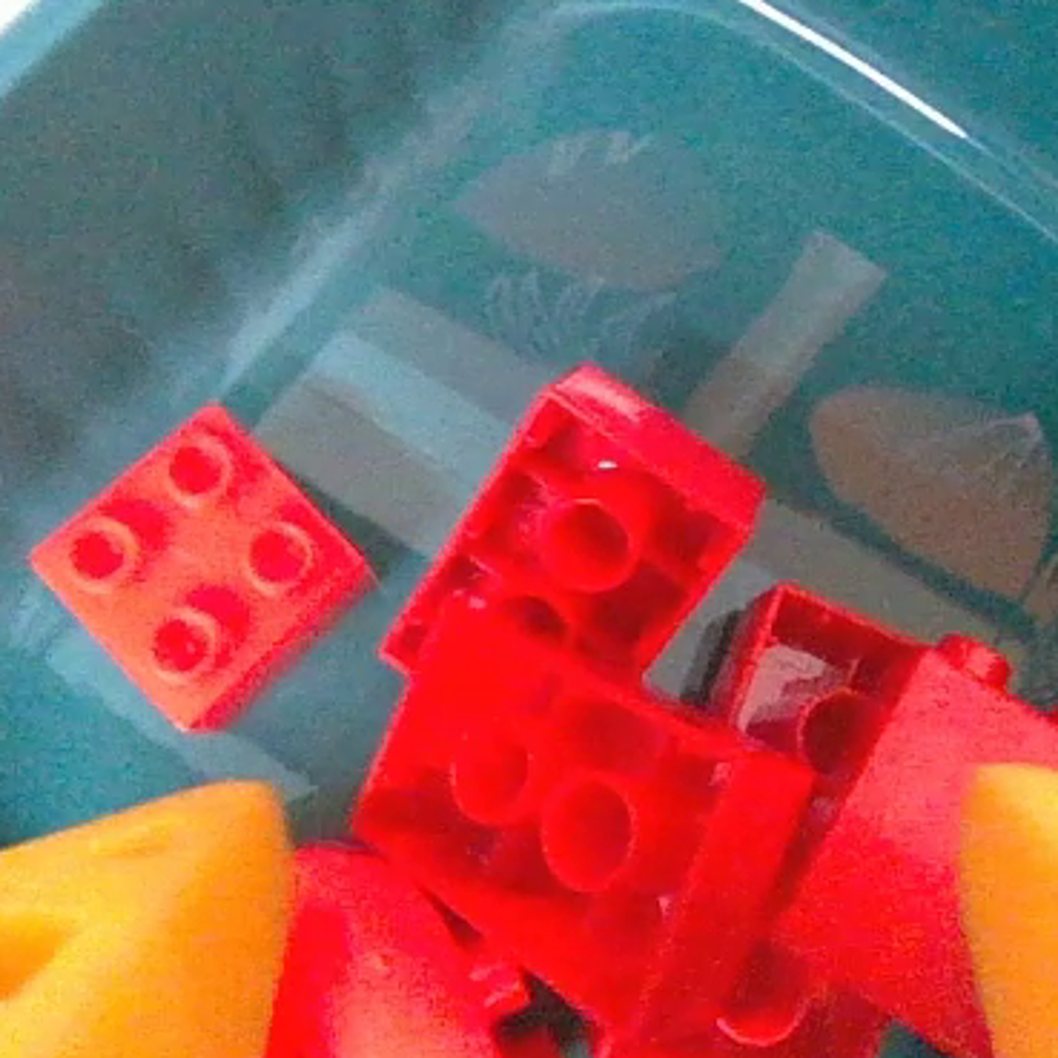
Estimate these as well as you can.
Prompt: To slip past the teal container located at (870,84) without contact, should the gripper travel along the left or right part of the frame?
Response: Left

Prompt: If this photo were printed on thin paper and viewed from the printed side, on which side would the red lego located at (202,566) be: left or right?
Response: Left

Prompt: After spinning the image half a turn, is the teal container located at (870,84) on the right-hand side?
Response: No

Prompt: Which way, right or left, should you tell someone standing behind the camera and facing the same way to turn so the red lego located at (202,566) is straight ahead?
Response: Left

